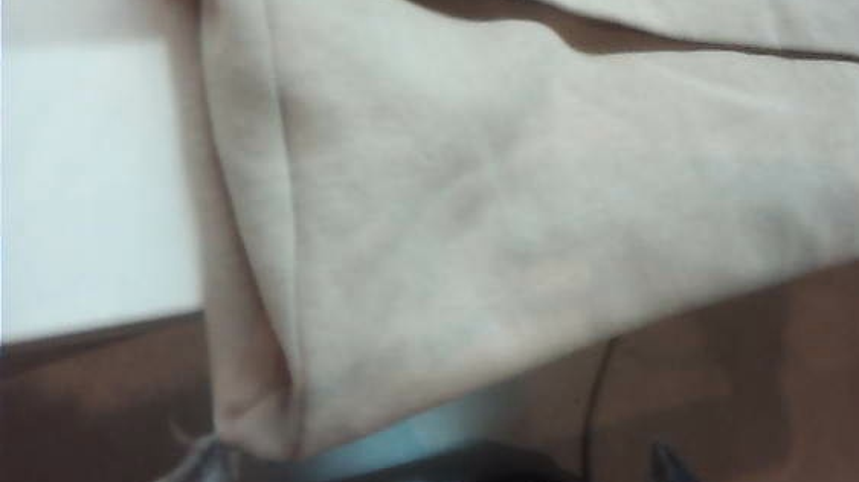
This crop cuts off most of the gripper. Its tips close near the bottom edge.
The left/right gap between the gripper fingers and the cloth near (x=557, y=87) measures 0.022 m right.
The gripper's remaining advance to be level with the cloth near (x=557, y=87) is 0.093 m.
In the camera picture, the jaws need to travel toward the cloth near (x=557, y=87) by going up.
